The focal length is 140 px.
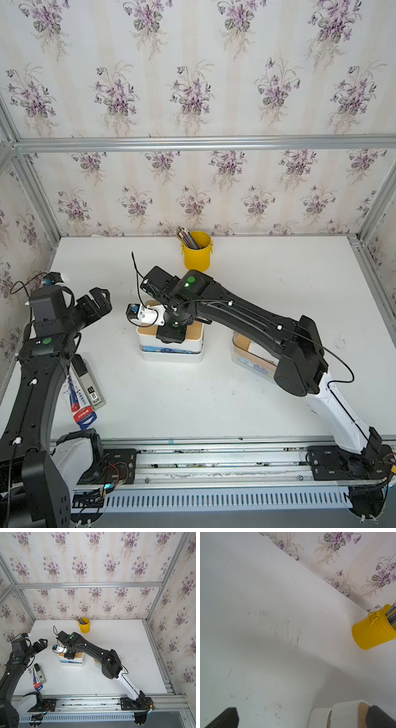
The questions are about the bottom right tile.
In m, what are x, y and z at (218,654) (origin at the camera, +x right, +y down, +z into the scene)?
(-0.139, 0.042, 0.245)

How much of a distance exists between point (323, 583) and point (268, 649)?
31.0 cm

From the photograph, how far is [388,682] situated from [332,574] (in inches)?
15.62

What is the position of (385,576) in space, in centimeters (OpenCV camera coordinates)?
(30.6, -17.4, 46.8)

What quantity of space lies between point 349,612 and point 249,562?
350 millimetres

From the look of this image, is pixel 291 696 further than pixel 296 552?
No

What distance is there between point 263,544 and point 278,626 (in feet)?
0.827

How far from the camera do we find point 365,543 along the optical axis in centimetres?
41.1

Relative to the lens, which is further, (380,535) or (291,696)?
(380,535)

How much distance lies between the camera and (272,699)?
0.253m

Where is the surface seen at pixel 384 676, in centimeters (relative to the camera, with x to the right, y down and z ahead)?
(29.0, 14.4, 43.6)

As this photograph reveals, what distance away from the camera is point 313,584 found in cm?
45.1

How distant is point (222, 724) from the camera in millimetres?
78

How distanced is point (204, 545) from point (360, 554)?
42.6cm

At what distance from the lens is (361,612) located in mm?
523

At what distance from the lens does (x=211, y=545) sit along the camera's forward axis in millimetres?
330

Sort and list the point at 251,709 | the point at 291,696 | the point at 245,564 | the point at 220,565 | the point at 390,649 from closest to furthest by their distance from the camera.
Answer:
the point at 251,709, the point at 291,696, the point at 220,565, the point at 245,564, the point at 390,649

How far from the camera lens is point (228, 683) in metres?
0.234

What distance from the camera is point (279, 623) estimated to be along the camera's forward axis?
0.330 m

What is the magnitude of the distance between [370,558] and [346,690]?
0.390m

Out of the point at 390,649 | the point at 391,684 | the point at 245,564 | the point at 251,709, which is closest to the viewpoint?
the point at 251,709

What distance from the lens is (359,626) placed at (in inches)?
16.68

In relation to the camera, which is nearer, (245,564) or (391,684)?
(245,564)
